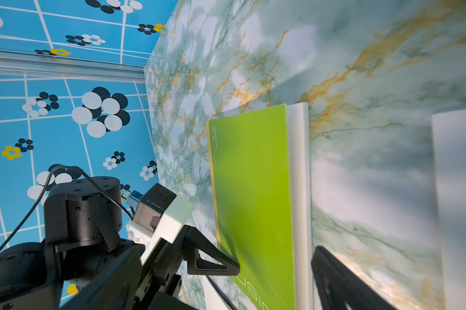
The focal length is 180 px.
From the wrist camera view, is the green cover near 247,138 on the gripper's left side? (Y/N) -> N.
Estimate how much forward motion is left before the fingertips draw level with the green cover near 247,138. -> 4.2 inches.
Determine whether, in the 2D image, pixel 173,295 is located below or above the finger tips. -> Below.
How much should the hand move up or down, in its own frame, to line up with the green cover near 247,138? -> Up: 0.9 inches.
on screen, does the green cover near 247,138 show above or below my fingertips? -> Above.
